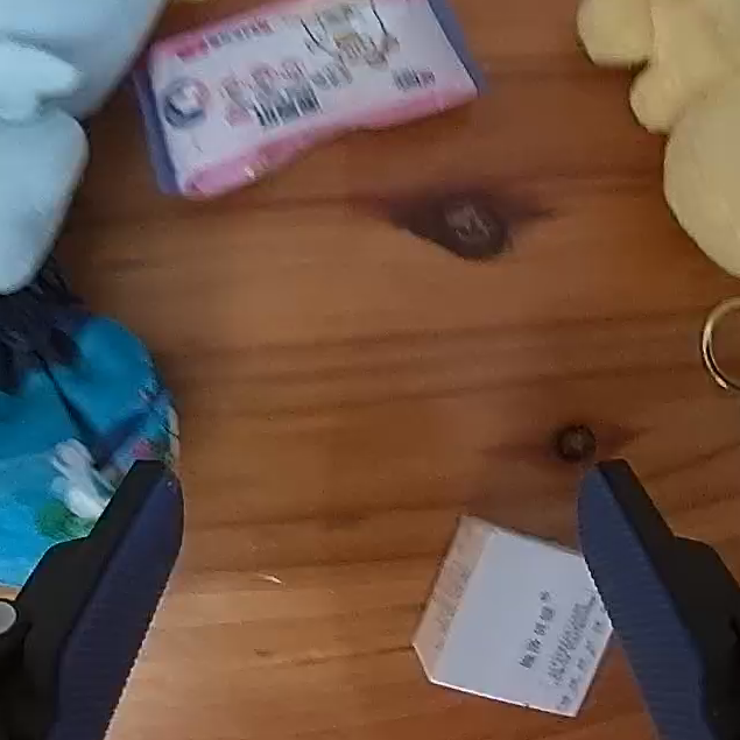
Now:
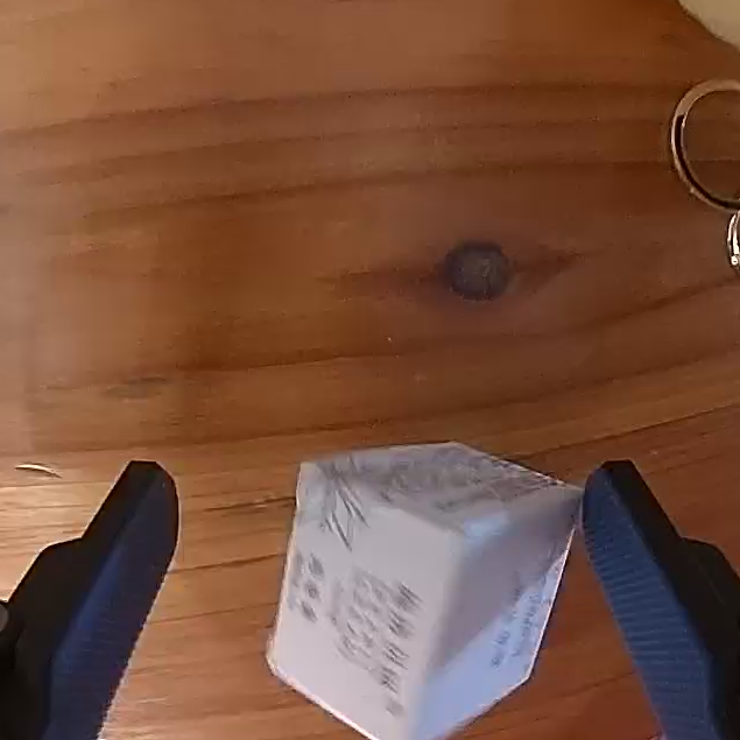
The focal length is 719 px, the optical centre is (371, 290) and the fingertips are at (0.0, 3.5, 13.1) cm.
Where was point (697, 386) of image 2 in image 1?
[731, 516]
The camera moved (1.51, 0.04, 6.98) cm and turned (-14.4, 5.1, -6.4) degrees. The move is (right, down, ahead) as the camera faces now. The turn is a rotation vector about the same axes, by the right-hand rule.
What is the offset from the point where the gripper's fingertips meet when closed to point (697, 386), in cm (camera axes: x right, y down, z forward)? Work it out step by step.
In image 1: (731, 516)
Lens distortion: too large to triangulate
Depth by eye ≈ 13.6 cm
Right of the camera ≈ 6.7 cm
Down from the camera ≈ 2.0 cm
From the fingertips = (right, down, depth) − fingertips = (6.7, 2.0, 13.6) − (0.0, 3.5, 13.1) = (6.7, -1.5, 0.5) cm
Between the fingers? no
